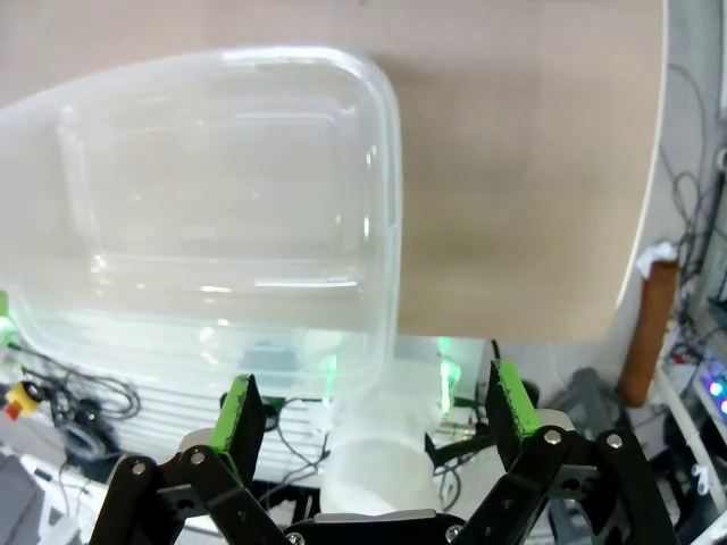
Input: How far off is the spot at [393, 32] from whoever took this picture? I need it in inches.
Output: Roughly 9.2 in
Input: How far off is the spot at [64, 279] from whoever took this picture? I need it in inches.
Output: Roughly 14.3 in
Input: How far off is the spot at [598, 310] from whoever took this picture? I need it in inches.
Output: Roughly 12.5 in
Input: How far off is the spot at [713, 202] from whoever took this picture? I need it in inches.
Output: Roughly 42.9 in
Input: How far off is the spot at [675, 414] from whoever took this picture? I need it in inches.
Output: Roughly 48.3 in
